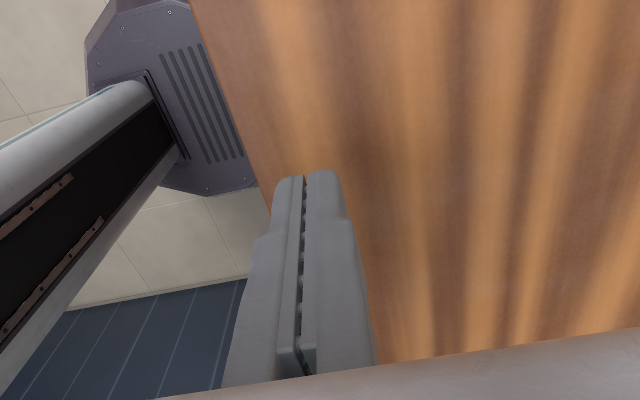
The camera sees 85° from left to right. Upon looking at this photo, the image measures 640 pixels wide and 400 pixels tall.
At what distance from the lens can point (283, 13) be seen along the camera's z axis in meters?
0.13

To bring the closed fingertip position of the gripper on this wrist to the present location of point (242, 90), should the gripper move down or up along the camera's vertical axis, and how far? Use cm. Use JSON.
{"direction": "up", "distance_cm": 3.5}

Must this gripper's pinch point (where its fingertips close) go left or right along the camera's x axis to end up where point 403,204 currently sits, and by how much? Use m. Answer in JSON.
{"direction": "right", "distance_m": 0.045}

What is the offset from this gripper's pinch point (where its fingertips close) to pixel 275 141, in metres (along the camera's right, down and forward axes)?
(-0.017, -0.016, 0.013)

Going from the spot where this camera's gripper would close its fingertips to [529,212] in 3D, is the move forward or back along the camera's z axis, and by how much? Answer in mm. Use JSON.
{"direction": "forward", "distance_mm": 37}

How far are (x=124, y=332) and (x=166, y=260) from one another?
31.3 cm

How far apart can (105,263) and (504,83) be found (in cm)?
160.3

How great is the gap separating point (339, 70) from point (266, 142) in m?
0.04

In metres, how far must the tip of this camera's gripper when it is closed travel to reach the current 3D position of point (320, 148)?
0.02

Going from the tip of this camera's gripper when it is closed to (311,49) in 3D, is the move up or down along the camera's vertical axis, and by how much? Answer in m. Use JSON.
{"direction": "up", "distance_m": 0.049}

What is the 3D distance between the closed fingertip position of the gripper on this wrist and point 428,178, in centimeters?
6.1

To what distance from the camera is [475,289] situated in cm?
21.3

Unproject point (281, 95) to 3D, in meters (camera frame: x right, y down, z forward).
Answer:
(-0.016, -0.044, 0.148)

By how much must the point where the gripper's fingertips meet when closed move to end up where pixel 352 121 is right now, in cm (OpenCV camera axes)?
(1.7, -2.4, 0.9)

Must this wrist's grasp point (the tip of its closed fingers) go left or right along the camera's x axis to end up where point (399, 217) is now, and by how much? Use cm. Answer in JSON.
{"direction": "right", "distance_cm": 4.4}

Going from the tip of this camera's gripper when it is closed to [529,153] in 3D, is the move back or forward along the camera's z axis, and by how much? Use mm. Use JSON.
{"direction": "forward", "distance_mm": 18}

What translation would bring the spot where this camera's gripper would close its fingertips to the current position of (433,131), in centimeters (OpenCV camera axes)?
(5.4, -2.0, 1.2)

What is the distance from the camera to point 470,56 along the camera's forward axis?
5.54 inches

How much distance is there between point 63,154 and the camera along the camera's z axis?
508mm

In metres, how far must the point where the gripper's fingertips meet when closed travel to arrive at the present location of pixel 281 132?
0.03
